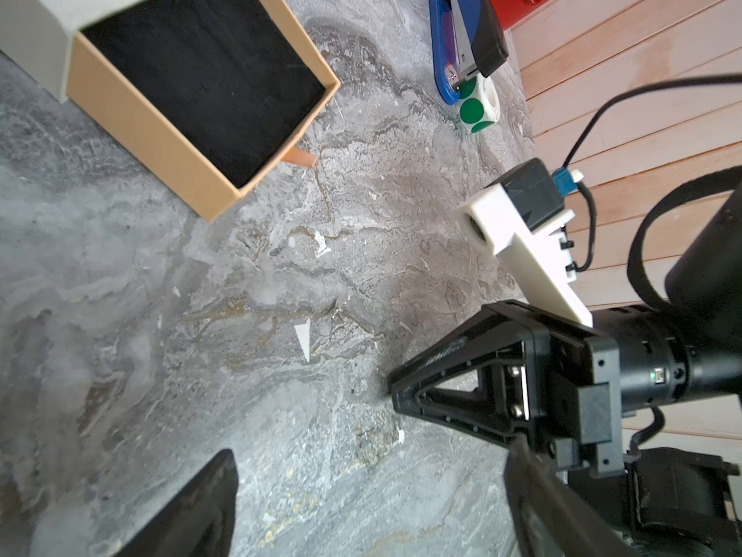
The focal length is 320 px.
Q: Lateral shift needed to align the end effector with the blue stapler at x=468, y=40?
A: Right by 9.1 cm
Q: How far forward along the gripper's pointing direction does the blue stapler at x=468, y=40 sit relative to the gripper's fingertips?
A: 30.1 cm
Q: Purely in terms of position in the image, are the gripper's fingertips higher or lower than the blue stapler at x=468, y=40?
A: Lower
